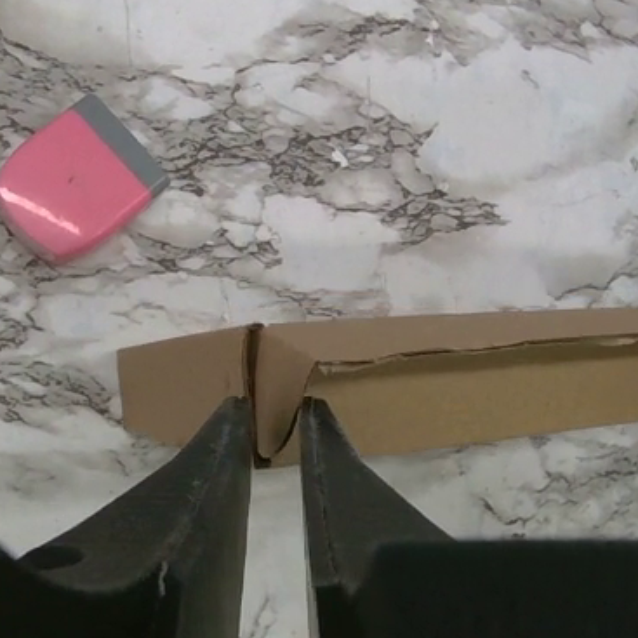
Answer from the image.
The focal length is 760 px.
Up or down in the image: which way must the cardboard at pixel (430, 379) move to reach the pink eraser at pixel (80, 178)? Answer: up
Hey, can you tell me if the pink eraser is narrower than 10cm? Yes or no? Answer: yes
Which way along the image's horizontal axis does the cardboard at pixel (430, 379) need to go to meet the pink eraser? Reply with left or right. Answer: left
